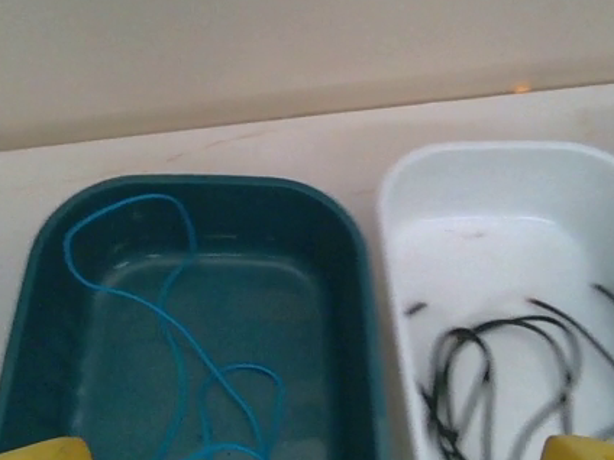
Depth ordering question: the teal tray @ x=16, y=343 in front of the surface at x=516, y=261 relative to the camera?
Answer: yes
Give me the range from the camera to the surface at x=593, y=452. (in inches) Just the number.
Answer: 3.2
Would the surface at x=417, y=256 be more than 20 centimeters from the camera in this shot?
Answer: yes
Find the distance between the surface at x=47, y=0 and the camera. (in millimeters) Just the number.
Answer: 304
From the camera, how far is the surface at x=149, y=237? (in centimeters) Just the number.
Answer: 32.5
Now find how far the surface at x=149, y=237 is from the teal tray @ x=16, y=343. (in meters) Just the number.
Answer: 0.099
